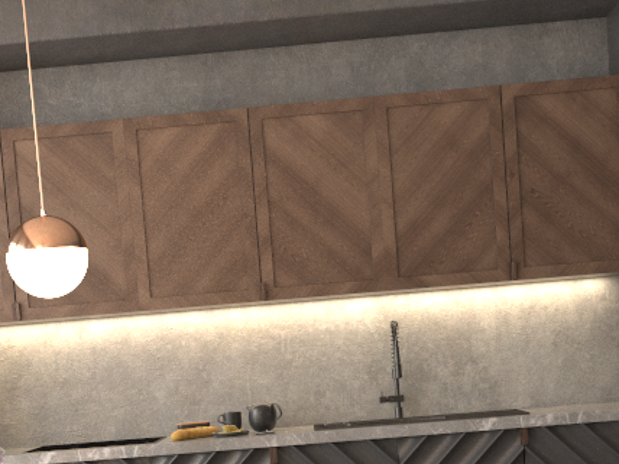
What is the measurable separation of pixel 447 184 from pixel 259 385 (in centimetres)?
130

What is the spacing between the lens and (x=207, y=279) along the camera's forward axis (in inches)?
231

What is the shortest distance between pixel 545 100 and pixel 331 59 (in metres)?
1.04

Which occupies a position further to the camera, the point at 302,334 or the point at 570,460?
the point at 302,334

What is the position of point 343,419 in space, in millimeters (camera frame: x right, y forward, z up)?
(167, 6147, -900)

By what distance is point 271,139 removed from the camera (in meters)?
5.93

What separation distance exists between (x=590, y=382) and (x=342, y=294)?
1.32m

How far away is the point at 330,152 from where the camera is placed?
5.93 metres

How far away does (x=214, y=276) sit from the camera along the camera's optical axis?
19.3 ft

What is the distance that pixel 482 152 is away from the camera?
592 cm

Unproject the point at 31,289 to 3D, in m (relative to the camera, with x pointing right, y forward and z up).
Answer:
(-0.81, 3.73, -0.17)

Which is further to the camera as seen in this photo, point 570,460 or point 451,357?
point 451,357

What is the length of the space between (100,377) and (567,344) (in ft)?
7.42

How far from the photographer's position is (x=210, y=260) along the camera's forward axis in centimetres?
588

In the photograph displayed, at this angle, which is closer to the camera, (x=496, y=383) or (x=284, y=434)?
(x=284, y=434)

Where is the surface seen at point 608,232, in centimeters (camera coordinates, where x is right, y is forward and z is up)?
(134, 588, -1)

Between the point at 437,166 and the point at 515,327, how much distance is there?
0.89 m

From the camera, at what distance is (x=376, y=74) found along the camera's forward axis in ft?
20.7

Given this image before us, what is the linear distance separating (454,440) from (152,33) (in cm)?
224

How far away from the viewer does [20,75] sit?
6.32 m

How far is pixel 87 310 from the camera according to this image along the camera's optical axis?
586 centimetres
